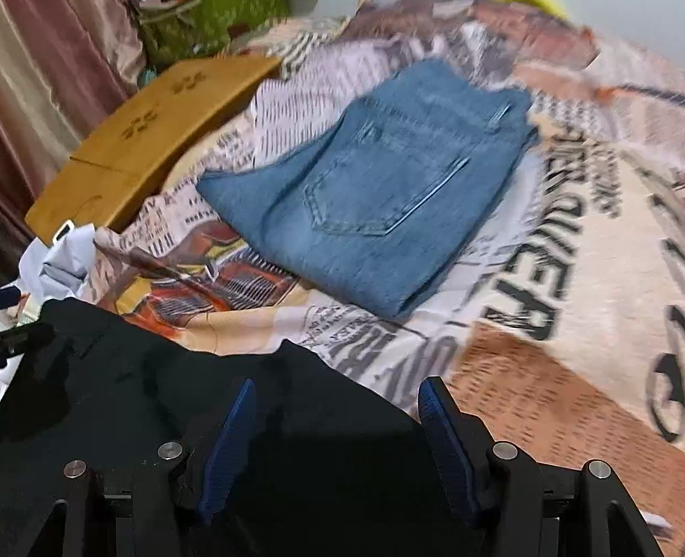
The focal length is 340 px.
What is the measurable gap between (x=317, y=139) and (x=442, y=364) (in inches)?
10.40

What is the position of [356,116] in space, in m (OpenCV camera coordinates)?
(0.015, -0.174, 0.336)

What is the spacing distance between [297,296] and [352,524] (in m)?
0.18

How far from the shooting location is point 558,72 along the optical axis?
325 mm

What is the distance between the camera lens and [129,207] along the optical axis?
0.40m

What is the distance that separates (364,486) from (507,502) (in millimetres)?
81

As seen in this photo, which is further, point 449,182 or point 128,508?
point 449,182

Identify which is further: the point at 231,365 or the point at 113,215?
the point at 113,215

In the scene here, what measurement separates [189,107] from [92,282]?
35.7 cm

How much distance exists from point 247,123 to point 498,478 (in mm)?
412

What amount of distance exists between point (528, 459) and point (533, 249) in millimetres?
149

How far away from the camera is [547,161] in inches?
10.12

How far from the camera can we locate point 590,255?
0.17m

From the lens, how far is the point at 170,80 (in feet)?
1.91

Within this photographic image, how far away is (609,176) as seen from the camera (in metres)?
0.21

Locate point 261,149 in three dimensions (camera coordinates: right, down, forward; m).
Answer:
(-0.089, -0.144, 0.353)

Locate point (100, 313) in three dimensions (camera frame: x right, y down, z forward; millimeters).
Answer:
(-188, 24, 216)

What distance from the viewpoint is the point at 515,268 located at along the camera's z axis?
0.588ft

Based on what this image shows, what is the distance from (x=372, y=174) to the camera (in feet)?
0.96

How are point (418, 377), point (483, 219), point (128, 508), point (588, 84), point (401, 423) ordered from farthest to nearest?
1. point (588, 84)
2. point (483, 219)
3. point (418, 377)
4. point (401, 423)
5. point (128, 508)

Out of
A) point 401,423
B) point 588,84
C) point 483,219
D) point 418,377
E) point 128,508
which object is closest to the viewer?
point 128,508

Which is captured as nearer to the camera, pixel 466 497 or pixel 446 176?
pixel 466 497

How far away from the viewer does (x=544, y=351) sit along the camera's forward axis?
0.509 ft
